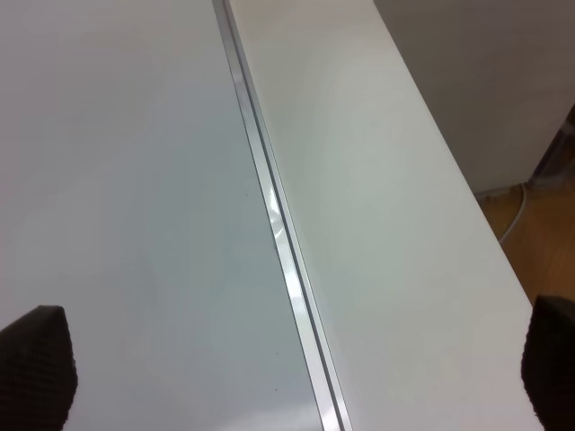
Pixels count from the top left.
Q1. From where this photo was taken, how far away is the spot at x=275, y=352?
A1. 14.2 in

Q2. Between the spot at x=29, y=66 and the spot at x=59, y=283, what's closest to the camera?
A2. the spot at x=59, y=283

Q3. If I'm looking through this camera, how far away is the spot at x=152, y=312?
A3. 14.8 in

Q4. distance the spot at x=320, y=190 and the spot at x=520, y=170
A4. 36.0 in

Q5. Depth to the spot at x=320, y=190, please.
A5. 17.5 in

Q6. Going by depth from the camera, is the spot at x=71, y=285 the nearer one relative to the spot at x=520, y=170? Answer yes or no.
A6. yes

